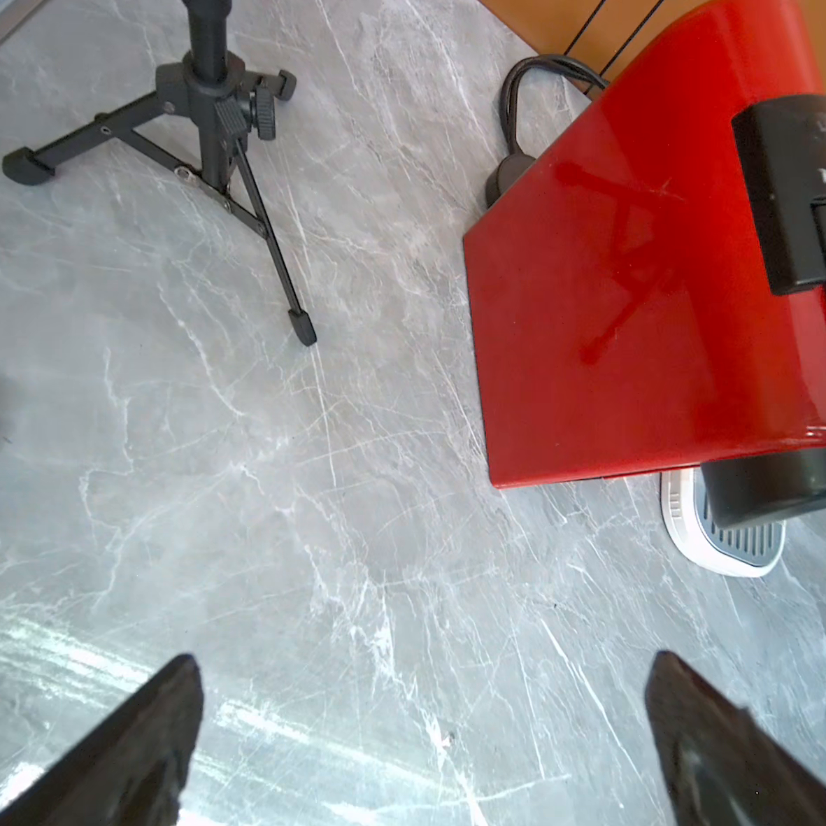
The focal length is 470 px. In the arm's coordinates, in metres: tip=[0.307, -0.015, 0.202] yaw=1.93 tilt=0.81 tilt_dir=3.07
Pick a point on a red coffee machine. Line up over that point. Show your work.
Red coffee machine: at (692, 322)
Going straight down, the gripper lands at: (296, 590)
Error right in the image ≈ 0.131 m
Error up in the image ≈ 0.106 m
Image right, in the arm's axes = (cos(yaw), sin(yaw)) = (cos(1.93), sin(1.93)) = (-0.352, 0.936)
Image up, in the arm's axes = (-sin(yaw), cos(yaw)) = (-0.936, -0.352)
Move = error right × image right + error up × image up = 0.131 × (-0.352, 0.936) + 0.106 × (-0.936, -0.352) = (-0.145, 0.085) m
Goal = tip + move = (0.307, -0.015) + (-0.145, 0.085) = (0.162, 0.070) m
Distance to move = √((-0.145)² + 0.085²) = 0.168 m
Lined up before the move (within 0.02 m)? 0.168 ≥ 0.02, so no
